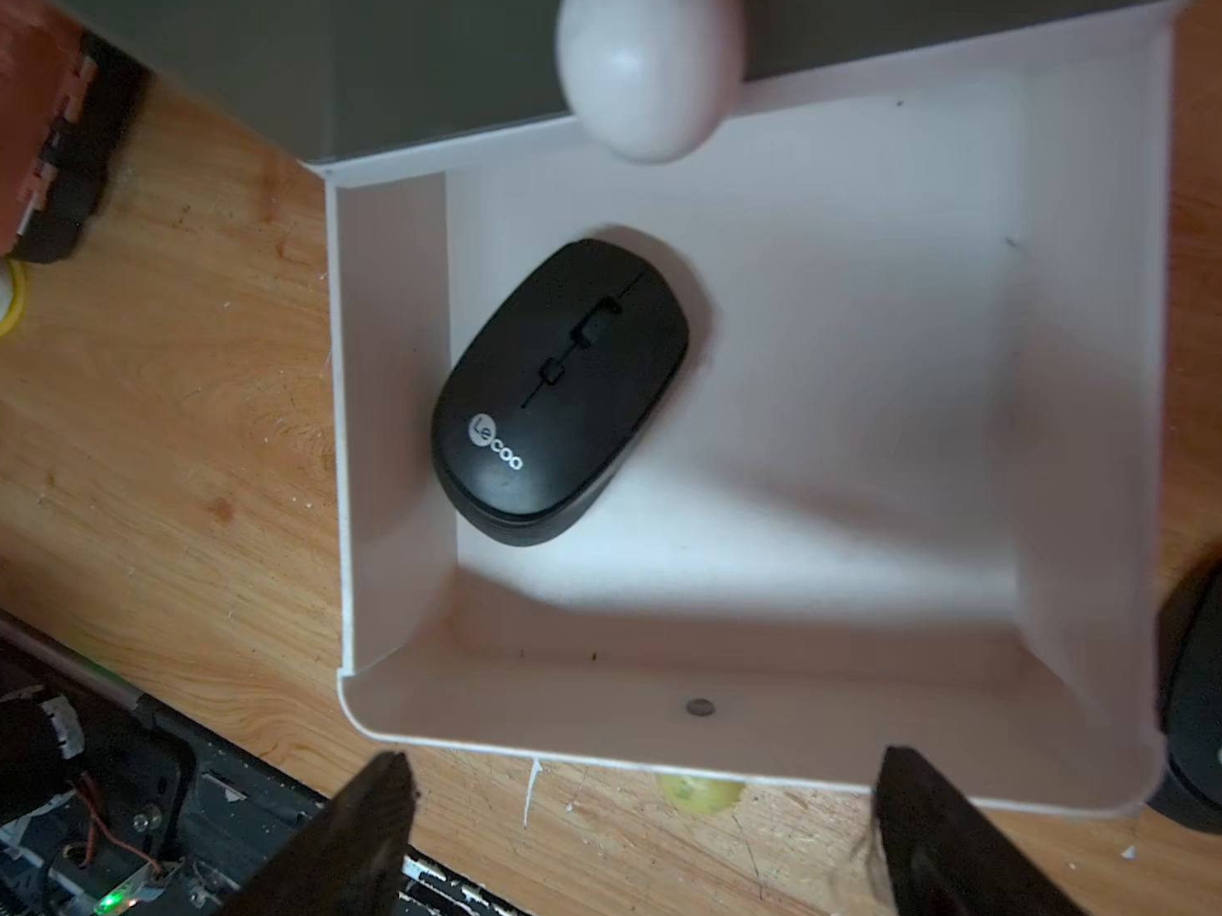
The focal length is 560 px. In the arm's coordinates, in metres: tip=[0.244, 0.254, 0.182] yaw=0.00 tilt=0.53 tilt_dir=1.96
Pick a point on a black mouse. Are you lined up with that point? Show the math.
Black mouse: at (557, 395)
Going straight down, the gripper lands at: (731, 595)
Error right in the image ≈ -0.043 m
Error up in the image ≈ 0.072 m
Image right, in the arm's axes = (cos(yaw), sin(yaw)) = (cos(0.00), sin(0.00)) = (1.000, 0.000)
Image up, in the arm's axes = (-sin(yaw), cos(yaw)) = (0.000, 1.000)
Move = error right × image right + error up × image up = -0.043 × (1.000, 0.000) + 0.072 × (0.000, 1.000) = (-0.043, 0.072) m
New position = tip + move = (0.244, 0.254) + (-0.043, 0.072) = (0.201, 0.326) m
Length of the move = √((-0.043)² + 0.072²) = 0.084 m
Lined up (within 0.02 m)? 0.084 ≥ 0.02, so no
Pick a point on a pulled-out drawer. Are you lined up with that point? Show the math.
Pulled-out drawer: at (1140, 412)
Going straight down, the gripper lands at: (731, 595)
Error right in the image ≈ 0.099 m
Error up in the image ≈ 0.063 m
Image right, in the arm's axes = (cos(yaw), sin(yaw)) = (cos(0.00), sin(0.00)) = (1.000, 0.000)
Image up, in the arm's axes = (-sin(yaw), cos(yaw)) = (0.000, 1.000)
Move = error right × image right + error up × image up = 0.099 × (1.000, 0.000) + 0.063 × (0.000, 1.000) = (0.099, 0.063) m
New position = tip + move = (0.244, 0.254) + (0.099, 0.063) = (0.343, 0.317) m
Length of the move = √(0.099² + 0.063²) = 0.117 m
Lined up (within 0.02 m)? 0.117 ≥ 0.02, so no
